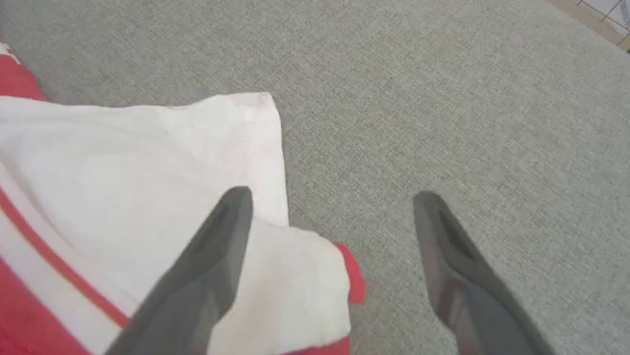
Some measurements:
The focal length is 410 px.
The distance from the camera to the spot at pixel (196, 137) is 188 millimeters.
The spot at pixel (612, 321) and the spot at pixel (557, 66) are 146 millimeters apart.
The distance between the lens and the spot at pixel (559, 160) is 214 millimeters.
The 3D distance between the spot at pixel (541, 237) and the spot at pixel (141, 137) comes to 190 millimeters.
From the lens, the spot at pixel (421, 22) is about 242 millimeters away.
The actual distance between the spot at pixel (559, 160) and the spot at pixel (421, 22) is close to 110 millimeters.
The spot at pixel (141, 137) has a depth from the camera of 179 millimeters.
